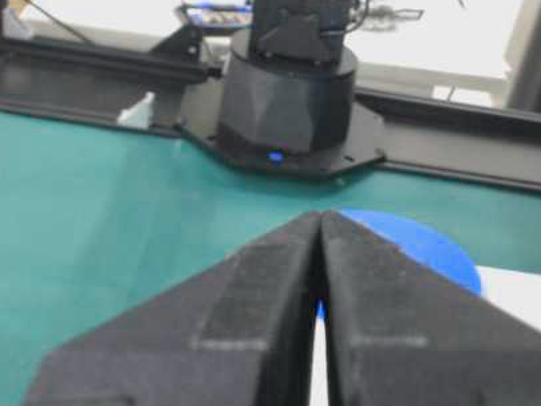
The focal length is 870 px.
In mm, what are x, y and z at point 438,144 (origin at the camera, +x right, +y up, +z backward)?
(172, 60, -882)

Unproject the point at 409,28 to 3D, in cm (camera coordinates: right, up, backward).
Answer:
(22.4, 28.2, -140.3)

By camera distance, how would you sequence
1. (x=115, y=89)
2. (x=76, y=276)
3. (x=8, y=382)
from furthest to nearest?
(x=115, y=89)
(x=76, y=276)
(x=8, y=382)

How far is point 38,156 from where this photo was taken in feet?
2.48

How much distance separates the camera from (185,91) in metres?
0.91

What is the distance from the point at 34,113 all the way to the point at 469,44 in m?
0.79

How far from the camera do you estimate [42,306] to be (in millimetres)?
586

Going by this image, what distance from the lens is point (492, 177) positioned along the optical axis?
0.82m

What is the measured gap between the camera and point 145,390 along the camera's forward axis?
76 millimetres

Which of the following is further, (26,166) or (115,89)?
(115,89)

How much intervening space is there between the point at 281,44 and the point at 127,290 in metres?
0.27

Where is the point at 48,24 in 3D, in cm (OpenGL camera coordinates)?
(-27.1, 21.8, -108.9)

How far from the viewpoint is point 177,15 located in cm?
116.9

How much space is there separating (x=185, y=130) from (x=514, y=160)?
334 mm

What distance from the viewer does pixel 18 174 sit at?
2.379 ft

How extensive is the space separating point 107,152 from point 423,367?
0.72m

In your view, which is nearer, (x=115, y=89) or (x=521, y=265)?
(x=521, y=265)

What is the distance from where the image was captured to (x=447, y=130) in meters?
0.92

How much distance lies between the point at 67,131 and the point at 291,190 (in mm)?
212

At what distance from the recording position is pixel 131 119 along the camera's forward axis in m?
0.83

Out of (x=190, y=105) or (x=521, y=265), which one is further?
(x=190, y=105)

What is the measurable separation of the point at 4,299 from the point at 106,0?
0.69 metres

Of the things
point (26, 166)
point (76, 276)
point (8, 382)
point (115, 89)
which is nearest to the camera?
point (8, 382)
